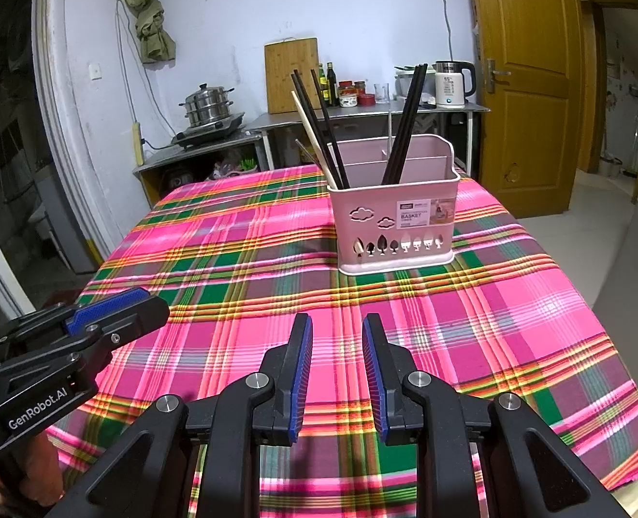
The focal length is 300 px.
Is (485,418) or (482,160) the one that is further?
(482,160)

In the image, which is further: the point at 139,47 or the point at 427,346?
the point at 139,47

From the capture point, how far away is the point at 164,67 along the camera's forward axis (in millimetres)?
1408

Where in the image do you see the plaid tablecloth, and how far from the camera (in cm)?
(239, 263), 41.7 cm

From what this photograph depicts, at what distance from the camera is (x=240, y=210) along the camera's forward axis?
55.8cm

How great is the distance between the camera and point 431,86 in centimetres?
127.7

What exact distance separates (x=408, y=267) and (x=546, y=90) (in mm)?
1701

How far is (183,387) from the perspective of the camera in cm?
25.8

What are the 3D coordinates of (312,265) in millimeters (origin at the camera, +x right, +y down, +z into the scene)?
(-8, 8, 384)

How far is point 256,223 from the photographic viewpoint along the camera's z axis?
0.499 m

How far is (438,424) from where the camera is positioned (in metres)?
0.061

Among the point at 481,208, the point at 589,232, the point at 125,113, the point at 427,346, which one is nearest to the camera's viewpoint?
the point at 427,346

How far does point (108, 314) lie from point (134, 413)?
0.607 ft

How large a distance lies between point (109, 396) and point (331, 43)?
1814 millimetres

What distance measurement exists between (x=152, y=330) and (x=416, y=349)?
0.222m

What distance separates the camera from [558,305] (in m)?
0.249

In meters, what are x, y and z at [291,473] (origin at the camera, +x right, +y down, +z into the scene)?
(-0.023, 0.162, 0.181)

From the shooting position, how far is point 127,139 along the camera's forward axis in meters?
1.229
